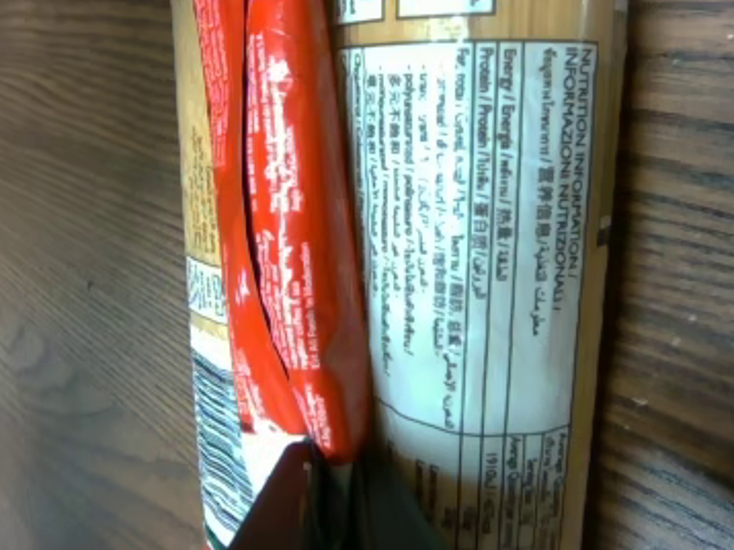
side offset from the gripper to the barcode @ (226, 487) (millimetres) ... left 23
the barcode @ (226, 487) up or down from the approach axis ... down
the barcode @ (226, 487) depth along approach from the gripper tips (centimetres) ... 2
